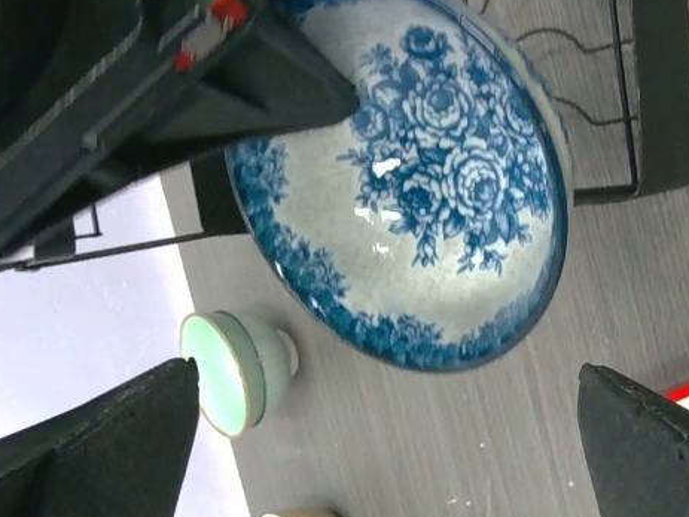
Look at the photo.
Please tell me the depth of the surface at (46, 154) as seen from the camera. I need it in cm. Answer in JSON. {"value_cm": 14.2}
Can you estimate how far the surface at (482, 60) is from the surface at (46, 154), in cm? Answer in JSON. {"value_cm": 11.8}
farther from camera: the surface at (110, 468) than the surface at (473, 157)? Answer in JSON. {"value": false}
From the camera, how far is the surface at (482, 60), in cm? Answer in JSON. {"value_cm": 18.7}
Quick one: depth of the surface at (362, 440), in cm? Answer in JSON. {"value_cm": 56.2}
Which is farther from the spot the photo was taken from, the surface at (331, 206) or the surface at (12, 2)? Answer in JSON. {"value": "surface at (331, 206)"}
